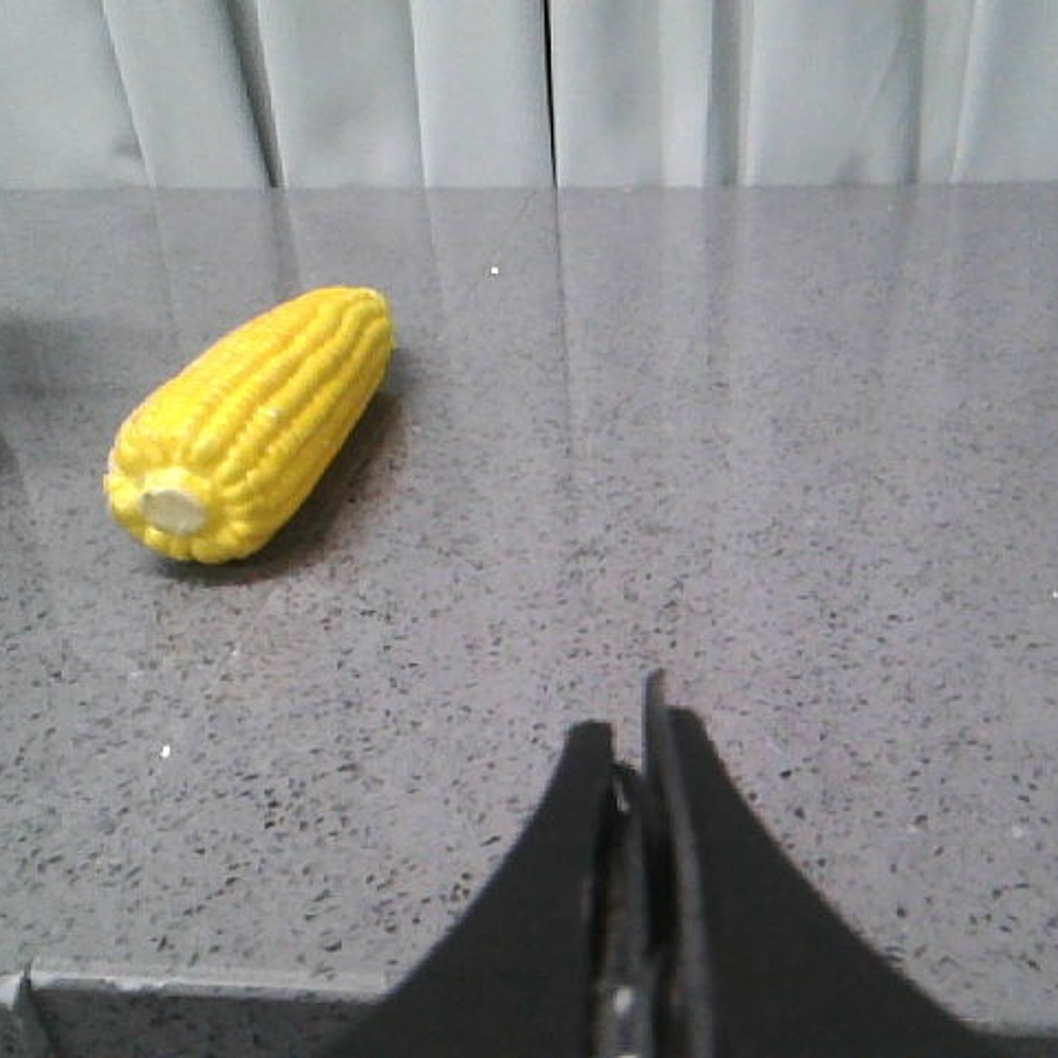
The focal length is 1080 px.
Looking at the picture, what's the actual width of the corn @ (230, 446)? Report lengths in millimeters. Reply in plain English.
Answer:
The width across the corn @ (230, 446) works out to 50mm.
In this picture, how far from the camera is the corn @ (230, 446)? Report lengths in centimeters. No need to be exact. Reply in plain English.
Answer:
Looking through the camera, the corn @ (230, 446) is about 29cm away.
